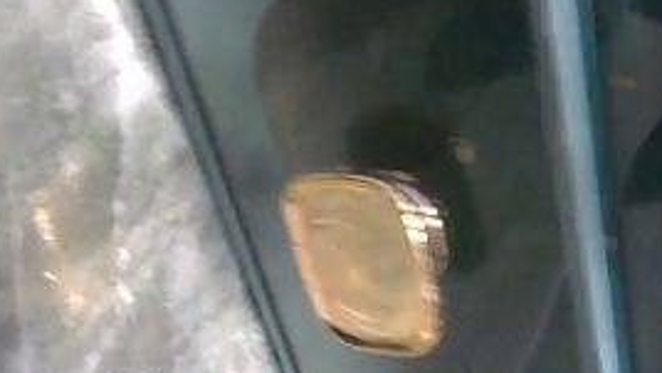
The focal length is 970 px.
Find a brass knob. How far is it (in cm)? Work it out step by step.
Location: (366, 233)
Endpoints: (297, 264), (445, 264)
Size in pixels = 445 - 297 = 148 px
Physical size ~ 2.8 cm
Depth = focal length * physical size / size in pixels = 970 * 2.8 / 148 = 18.4 cm
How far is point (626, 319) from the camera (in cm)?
17.9
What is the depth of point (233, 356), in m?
0.22
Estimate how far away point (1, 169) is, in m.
0.16
